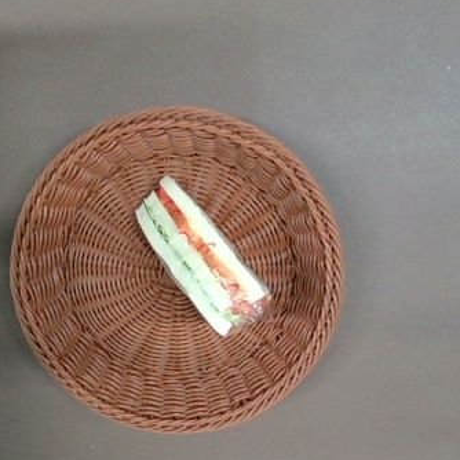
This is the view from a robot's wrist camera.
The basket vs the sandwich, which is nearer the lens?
the sandwich
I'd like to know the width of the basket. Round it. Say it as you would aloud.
twenty-nine centimetres
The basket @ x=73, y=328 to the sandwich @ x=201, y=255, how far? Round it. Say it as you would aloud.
seventeen centimetres
